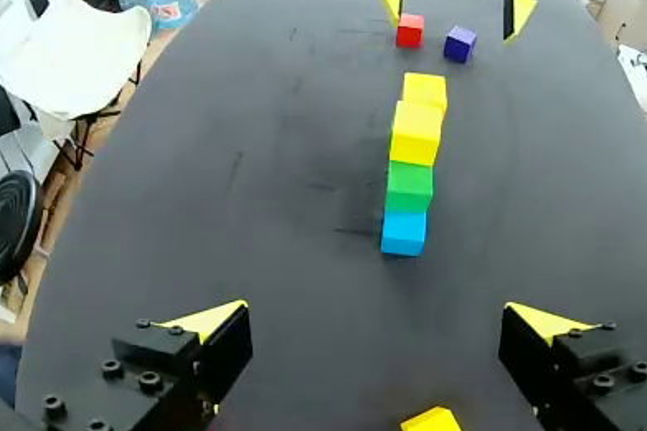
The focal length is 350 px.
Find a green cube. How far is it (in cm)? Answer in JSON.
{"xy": [411, 189], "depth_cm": 23.2}
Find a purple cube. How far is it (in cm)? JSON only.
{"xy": [459, 45], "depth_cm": 38.0}
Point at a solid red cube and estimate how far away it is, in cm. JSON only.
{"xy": [411, 23], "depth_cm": 38.6}
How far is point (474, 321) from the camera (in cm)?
24.2
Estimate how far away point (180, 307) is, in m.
0.23
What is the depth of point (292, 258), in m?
0.26
